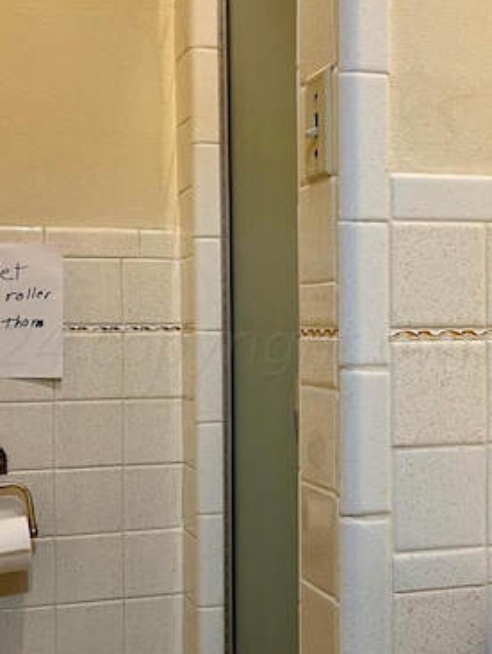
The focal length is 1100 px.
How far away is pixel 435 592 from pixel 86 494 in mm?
899

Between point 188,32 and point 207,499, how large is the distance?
80 cm

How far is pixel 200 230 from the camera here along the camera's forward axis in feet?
6.15

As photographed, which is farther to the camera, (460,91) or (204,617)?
(204,617)

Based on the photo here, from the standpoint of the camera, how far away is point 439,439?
1.19m

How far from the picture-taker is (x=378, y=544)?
3.83ft

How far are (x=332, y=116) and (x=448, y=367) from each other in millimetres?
300

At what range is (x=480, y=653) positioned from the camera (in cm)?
121

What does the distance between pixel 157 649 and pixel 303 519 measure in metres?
0.81

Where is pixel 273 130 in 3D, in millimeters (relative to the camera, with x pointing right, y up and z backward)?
(42, 287, -1627)

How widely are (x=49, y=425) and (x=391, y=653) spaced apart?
921 millimetres

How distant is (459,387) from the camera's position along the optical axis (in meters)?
1.20

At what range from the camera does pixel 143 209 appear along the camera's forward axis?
6.49ft

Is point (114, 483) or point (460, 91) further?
point (114, 483)

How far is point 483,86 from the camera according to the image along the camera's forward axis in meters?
1.22

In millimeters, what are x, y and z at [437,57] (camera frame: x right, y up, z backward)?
(210, 294, -1200)

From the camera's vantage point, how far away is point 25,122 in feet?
6.32

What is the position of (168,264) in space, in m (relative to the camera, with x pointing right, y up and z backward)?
(-0.14, 0.11, -1.99)

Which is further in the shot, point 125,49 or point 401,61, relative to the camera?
point 125,49

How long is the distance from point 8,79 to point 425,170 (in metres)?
0.97

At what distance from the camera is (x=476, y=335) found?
47.7 inches
